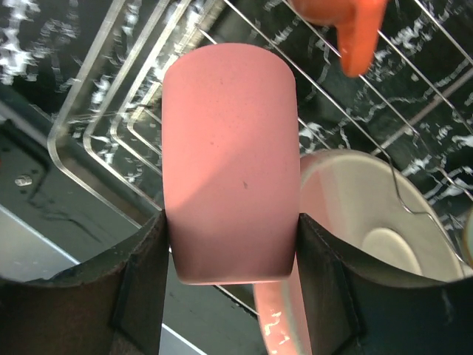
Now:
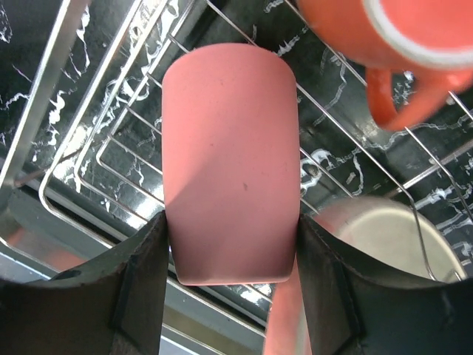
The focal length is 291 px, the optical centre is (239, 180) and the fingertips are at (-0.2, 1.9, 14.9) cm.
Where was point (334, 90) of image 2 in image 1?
[320, 70]
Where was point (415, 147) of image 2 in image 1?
[391, 119]
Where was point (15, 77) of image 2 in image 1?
[73, 65]
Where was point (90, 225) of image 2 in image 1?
[115, 202]
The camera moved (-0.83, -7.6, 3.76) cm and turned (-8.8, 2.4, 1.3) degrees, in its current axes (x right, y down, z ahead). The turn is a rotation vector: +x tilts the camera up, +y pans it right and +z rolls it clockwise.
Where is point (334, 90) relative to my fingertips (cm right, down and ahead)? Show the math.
Match in image 1: (320, 70)
Lens distortion: small
With the camera's turn undone = (320, 70) rotated by (8.8, -2.4, -1.3) degrees = (309, 15)
Parallax in y = 15 - 90 = -75 px
Pixels from centre = 15 - 180 = -165 px
Depth = (focal length * move down - pixels from centre * move ahead) / parallax = (291 * (-7.6) - (-165) * 3.76) / (-75) = (-2211.6 - (-620.4)) / (-75) = -1591.2 / (-75) = 21.2 cm
Right of the camera = (x - centre x) * depth / focal length = (334 - 239) * 21.2 / 291 = 6.9 cm
Down from the camera = (y - centre y) * depth / focal length = (90 - 180) * 21.2 / 291 = -6.6 cm
From the fingertips = (right, down, depth) - fingertips = (6.9, -6.6, 21.2) - (-0.2, 1.9, 14.9) = (7.1, -8.5, 6.3) cm
Would the fingertips close on that exact spot? no
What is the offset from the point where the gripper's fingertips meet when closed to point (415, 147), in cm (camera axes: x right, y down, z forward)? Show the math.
Match in image 1: (391, 119)
Lens distortion: small
With the camera's turn undone = (391, 119) rotated by (8.8, -2.4, -1.3) degrees = (380, 69)
Parallax in y = 69 - 147 = -78 px
Pixels from centre = 69 - 180 = -111 px
Depth = (focal length * move down - pixels from centre * move ahead) / parallax = (291 * (-7.6) - (-111) * 3.76) / (-78) = (-2211.6 - (-417.36)) / (-78) = -1794.24 / (-78) = 23.0 cm
Right of the camera ~ 14.2 cm
Down from the camera ~ -2.6 cm
From the fingertips = (right, down, depth) - fingertips = (14.2, -2.6, 23.0) - (-0.2, 1.9, 14.9) = (14.4, -4.5, 8.1) cm
Would the fingertips close on that exact spot? no
